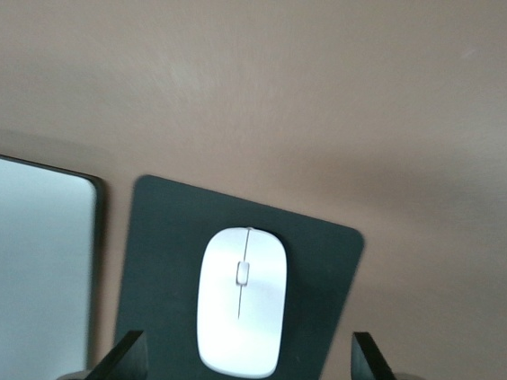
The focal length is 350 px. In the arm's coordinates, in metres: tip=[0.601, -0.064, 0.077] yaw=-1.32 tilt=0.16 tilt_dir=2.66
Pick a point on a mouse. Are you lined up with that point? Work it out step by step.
Mouse: pixel (241, 301)
Where the gripper would land: (265, 295)
Gap right in the picture ≈ -0.015 m
Gap up in the picture ≈ -0.003 m
Picture right, in the arm's axes = (cos(yaw), sin(yaw)) = (cos(-1.32), sin(-1.32)) = (0.248, -0.969)
Picture up, in the arm's axes = (-sin(yaw), cos(yaw)) = (0.969, 0.248)
Move = gap right · picture right + gap up · picture up = -0.015 · (0.248, -0.969) + (-0.003) · (0.969, 0.248) = (-0.007, 0.014) m
Goal = tip + move = (0.601, -0.064) + (-0.007, 0.014) = (0.594, -0.050) m
Distance to move = √((-0.007)² + 0.014²) = 0.016 m
Lined up (within 0.02 m)? 0.016 < 0.02, so yes
